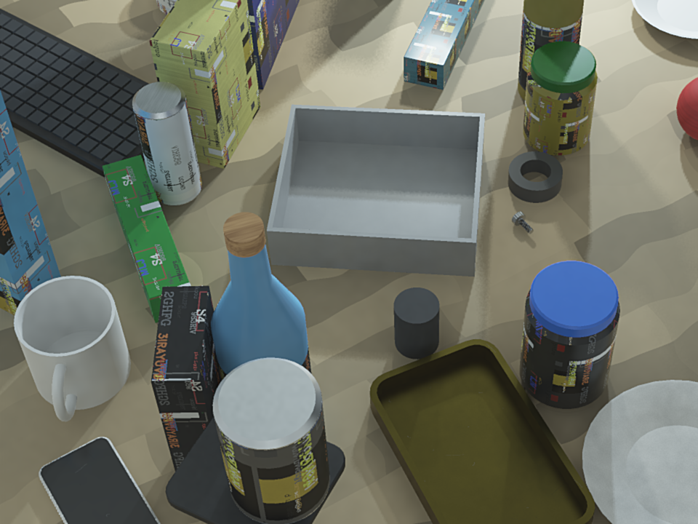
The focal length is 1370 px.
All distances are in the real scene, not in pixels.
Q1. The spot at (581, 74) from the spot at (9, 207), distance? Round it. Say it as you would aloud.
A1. fifty-eight centimetres

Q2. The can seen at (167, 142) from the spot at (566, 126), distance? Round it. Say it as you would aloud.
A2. forty-one centimetres

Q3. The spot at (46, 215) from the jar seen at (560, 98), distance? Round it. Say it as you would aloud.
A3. fifty-five centimetres

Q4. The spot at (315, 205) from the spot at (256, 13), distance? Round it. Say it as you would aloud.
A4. twenty-two centimetres

